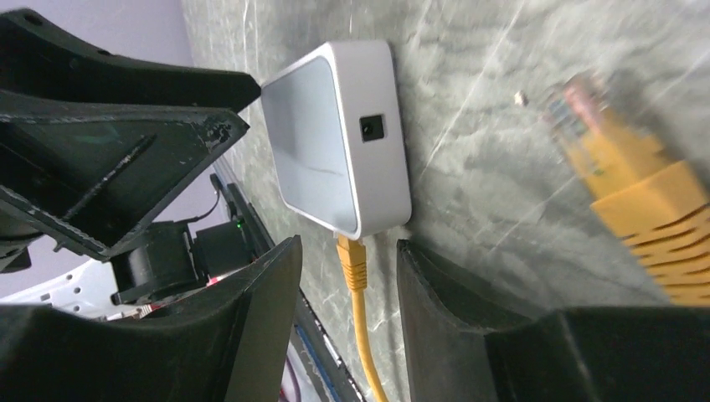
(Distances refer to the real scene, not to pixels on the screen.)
**Question:** How far is the spot at (271, 232) located from the spot at (126, 301)?
**Answer:** ~164 mm

**Question:** Distance of the spot at (79, 118) relative to the spot at (262, 301)?
**Answer:** ~109 mm

**Question:** Distance of the spot at (86, 268) from camera < 200 mm? (Y/N)
**Answer:** N

